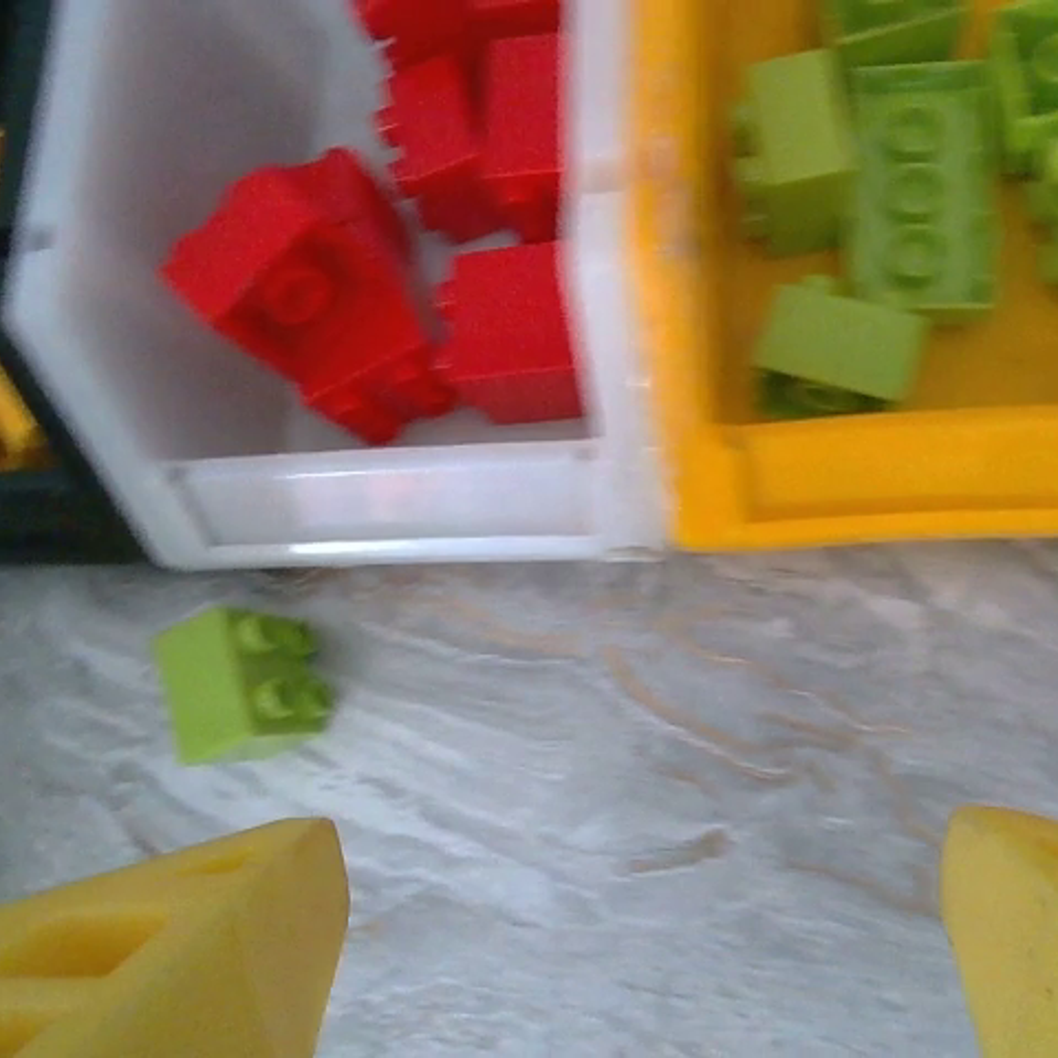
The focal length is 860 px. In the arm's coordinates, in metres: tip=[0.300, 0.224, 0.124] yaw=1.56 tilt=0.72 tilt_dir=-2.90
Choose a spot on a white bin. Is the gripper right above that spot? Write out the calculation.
White bin: at (364, 503)
Going straight down, the gripper lands at: (742, 799)
Error right in the image: about -0.073 m
Error up in the image: about 0.063 m
Image right, in the arm's axes = (cos(yaw), sin(yaw)) = (cos(1.56), sin(1.56)) = (0.011, 1.000)
Image up, in the arm's axes = (-sin(yaw), cos(yaw)) = (-1.000, 0.011)
Move = error right * image right + error up * image up = -0.073 * (0.011, 1.000) + 0.063 * (-1.000, 0.011) = (-0.064, -0.072) m
Goal = tip + move = (0.300, 0.224) + (-0.064, -0.072) = (0.236, 0.152) m
Distance to move = sqrt((-0.064)^2 + (-0.072)^2) = 0.096 m
Lined up (within 0.02 m)? 0.096 >= 0.02, so no
